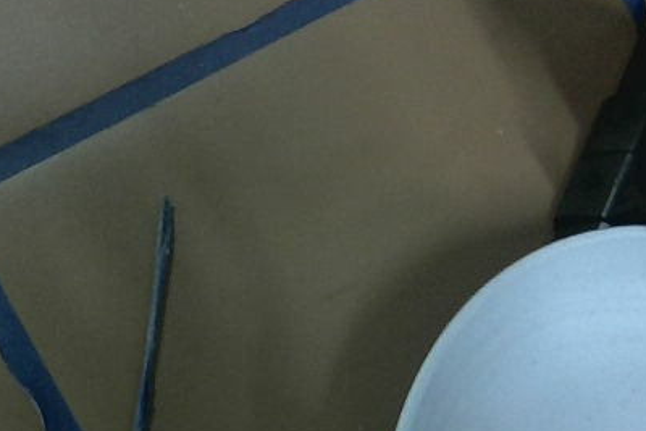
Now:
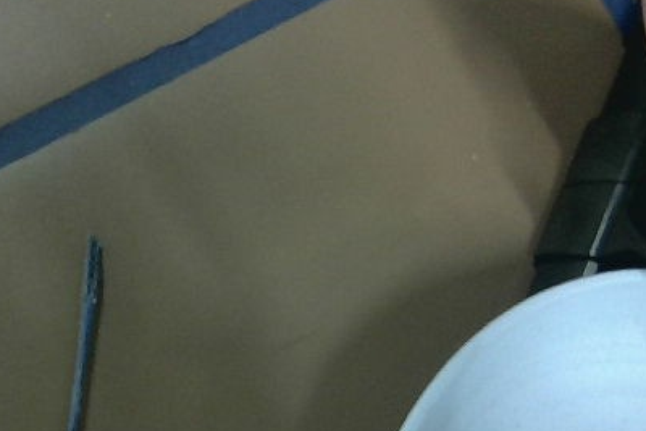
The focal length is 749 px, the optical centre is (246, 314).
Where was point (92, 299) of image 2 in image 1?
[166, 250]
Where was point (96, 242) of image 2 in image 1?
[169, 201]
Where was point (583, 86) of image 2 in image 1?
[600, 69]
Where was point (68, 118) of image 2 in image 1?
[146, 95]
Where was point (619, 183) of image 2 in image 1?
[629, 152]
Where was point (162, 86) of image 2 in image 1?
[227, 67]
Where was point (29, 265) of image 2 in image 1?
[113, 221]
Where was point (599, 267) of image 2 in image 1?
[609, 225]
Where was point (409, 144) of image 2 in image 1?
[442, 119]
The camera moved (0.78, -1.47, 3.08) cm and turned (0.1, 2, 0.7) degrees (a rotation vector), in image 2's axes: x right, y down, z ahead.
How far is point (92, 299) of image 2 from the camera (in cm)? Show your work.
In image 1: (166, 250)
Lens distortion: small
With the camera's turn undone = (166, 250) rotated by (-0.1, -2, -0.7) degrees = (139, 252)
Shift in x = 139 - 92 = 47 px
Pixels from centre = 139 - 246 = -107 px
Depth = (focal length × move right - pixels from centre × move ahead) / shift = (749 × 0.78 - (-107) × 3.08) / 47 = (584.22 - (-329.56)) / 47 = 913.78 / 47 = 19.4 cm
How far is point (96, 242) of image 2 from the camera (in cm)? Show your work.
In image 1: (169, 201)
Lens distortion: small
With the camera's turn undone = (169, 201) rotated by (-0.1, -2, -0.7) degrees = (141, 203)
Shift in x = 141 - 96 = 45 px
Pixels from centre = 141 - 246 = -105 px
Depth = (focal length × move right - pixels from centre × move ahead) / shift = (749 × 0.78 - (-105) × 3.08) / 45 = (584.22 - (-323.4)) / 45 = 907.62 / 45 = 20.2 cm
